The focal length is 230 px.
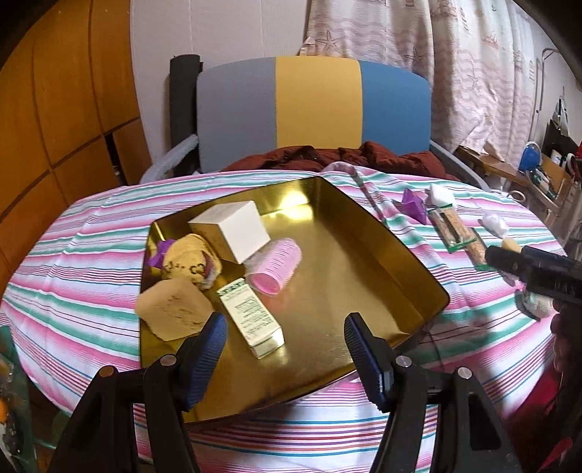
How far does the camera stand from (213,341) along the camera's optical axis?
9.0cm

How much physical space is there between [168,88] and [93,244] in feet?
3.812

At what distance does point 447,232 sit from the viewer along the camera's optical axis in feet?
1.058

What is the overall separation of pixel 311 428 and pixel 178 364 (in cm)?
14.1

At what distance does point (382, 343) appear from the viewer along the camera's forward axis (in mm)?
82

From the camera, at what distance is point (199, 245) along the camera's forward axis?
23.6 cm

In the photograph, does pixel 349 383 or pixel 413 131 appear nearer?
pixel 349 383

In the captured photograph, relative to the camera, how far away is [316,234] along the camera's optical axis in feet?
1.070

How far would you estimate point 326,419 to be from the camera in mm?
141

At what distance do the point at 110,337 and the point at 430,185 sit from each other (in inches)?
26.93

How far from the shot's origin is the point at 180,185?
482 mm

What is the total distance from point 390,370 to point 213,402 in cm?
16.6

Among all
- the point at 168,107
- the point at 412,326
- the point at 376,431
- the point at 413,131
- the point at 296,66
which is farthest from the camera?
the point at 168,107

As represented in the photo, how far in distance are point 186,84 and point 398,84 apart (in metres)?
1.027

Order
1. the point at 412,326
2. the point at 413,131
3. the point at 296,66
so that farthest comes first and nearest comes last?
the point at 413,131 → the point at 296,66 → the point at 412,326

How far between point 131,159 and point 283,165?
989mm

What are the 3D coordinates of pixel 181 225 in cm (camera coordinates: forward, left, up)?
(30.7, 16.1, 1.9)

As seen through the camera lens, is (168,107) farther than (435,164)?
Yes

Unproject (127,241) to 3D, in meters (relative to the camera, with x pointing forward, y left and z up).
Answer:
(0.334, 0.297, -0.004)

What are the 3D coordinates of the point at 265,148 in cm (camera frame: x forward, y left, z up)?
(96.5, 11.1, 39.9)

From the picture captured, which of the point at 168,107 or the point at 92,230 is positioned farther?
the point at 168,107

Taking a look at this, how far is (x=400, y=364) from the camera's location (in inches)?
2.68

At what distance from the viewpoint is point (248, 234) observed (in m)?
0.245
